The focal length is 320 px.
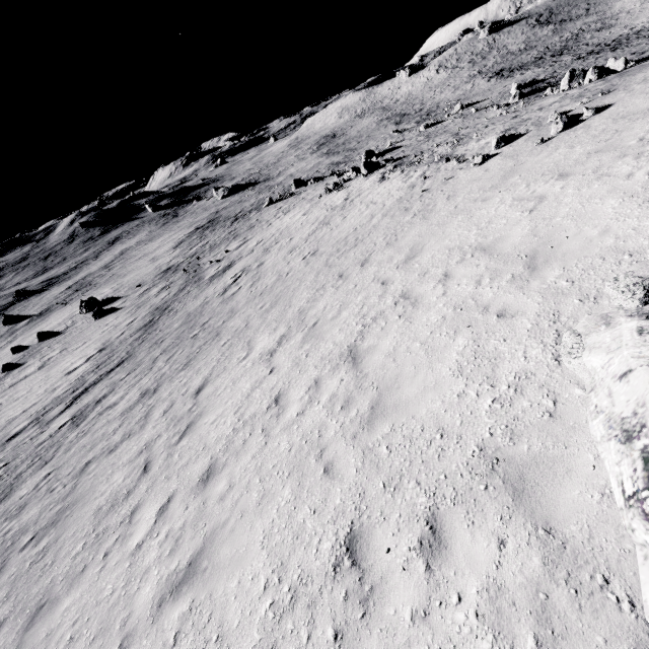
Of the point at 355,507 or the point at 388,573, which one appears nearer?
the point at 388,573

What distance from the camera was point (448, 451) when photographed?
15.2ft

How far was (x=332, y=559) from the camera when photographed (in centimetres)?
439

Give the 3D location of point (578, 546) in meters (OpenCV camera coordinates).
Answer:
(2.44, 2.12, 3.11)

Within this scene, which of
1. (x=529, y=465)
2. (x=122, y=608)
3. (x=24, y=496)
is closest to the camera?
(x=529, y=465)

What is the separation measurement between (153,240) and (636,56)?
6666 cm

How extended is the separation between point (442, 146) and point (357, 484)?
81.5 feet

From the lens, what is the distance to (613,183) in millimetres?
6887

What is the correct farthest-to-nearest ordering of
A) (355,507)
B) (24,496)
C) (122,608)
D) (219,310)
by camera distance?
(219,310) > (24,496) > (122,608) > (355,507)

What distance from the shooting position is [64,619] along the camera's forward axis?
6.15 meters

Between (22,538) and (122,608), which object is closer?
(122,608)

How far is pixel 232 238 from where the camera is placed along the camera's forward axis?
32750 millimetres

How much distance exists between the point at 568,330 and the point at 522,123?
1598 centimetres

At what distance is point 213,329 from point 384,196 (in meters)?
11.8

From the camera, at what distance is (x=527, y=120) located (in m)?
15.9

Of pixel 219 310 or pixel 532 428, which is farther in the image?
pixel 219 310

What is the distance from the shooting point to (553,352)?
4766 millimetres

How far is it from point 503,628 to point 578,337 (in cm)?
359

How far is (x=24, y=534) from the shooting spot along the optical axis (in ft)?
28.9

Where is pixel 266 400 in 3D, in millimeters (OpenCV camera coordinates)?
(-1487, 1926, 8273)

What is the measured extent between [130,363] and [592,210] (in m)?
18.0

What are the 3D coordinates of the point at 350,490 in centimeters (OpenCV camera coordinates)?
(40, 257, 503)

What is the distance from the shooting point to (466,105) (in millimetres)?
47312
